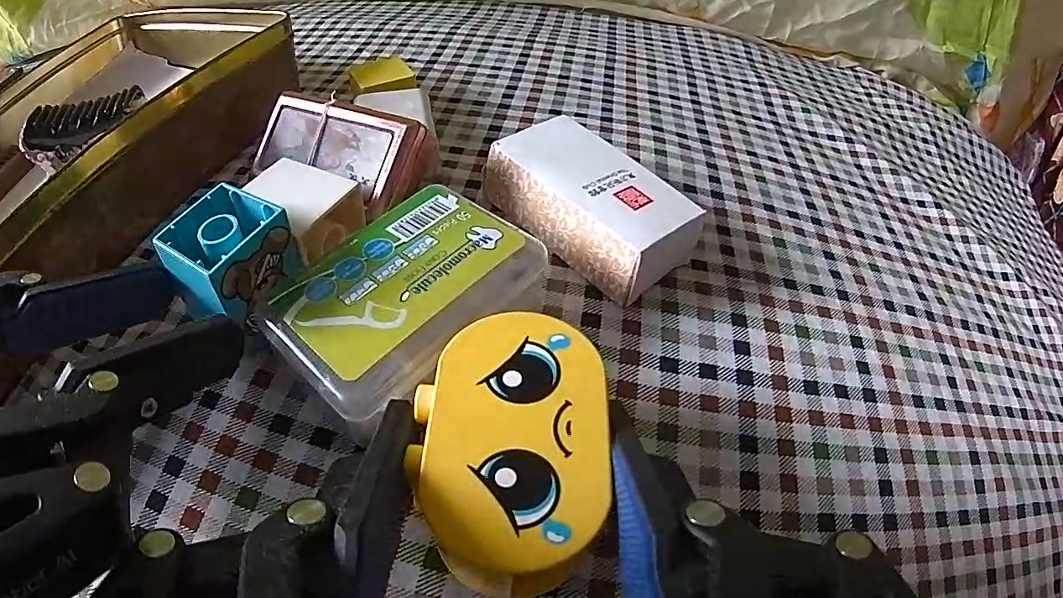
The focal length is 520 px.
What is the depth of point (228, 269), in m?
0.123
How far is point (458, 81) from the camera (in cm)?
28.3
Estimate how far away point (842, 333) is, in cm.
16.7
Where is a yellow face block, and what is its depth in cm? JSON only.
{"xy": [516, 454], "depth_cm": 9.8}
